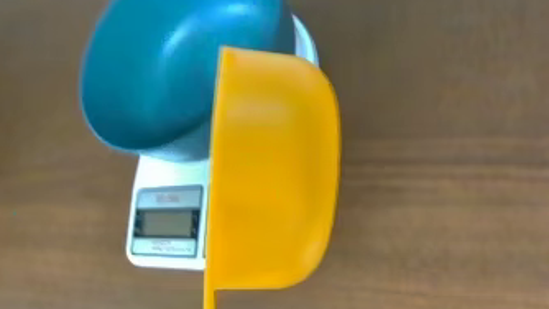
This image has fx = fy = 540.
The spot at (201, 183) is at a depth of 40.9cm.
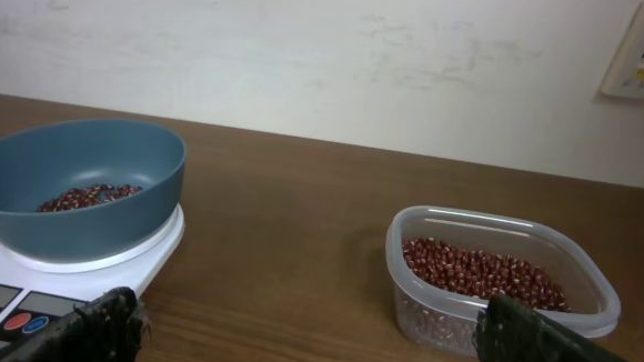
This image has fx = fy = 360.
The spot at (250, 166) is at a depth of 53.0cm.
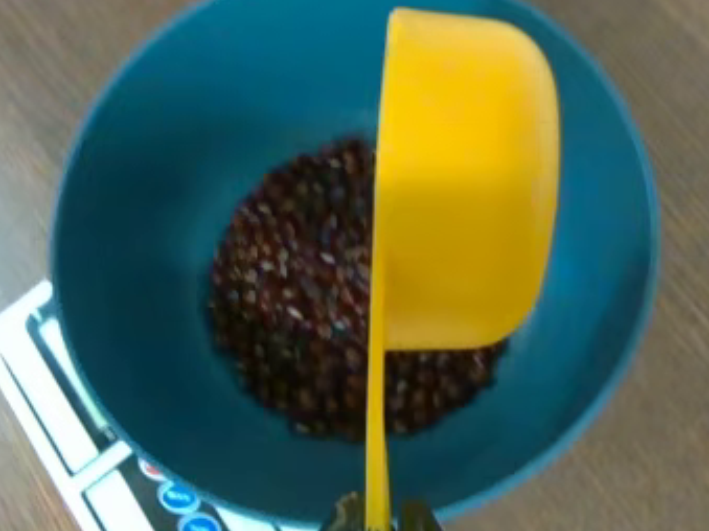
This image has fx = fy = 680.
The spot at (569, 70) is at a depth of 20.1cm.
